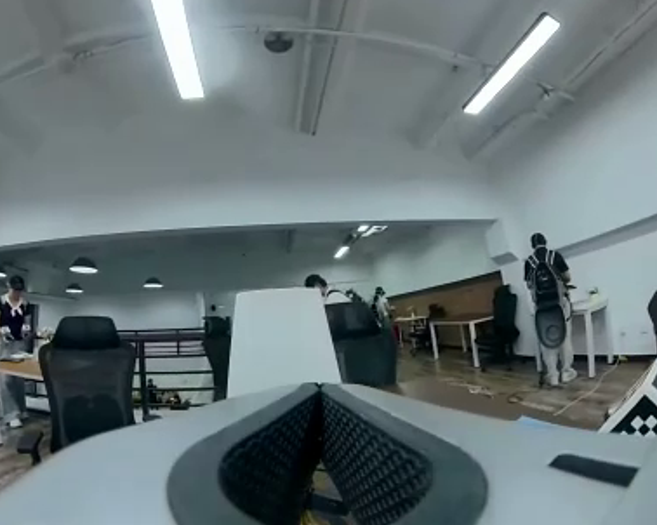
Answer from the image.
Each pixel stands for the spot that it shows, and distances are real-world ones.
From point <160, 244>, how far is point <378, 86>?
about 4.8 m
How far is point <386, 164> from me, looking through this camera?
about 3.5 m
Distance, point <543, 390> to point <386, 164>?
about 3.4 m
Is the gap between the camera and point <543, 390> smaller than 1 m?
no
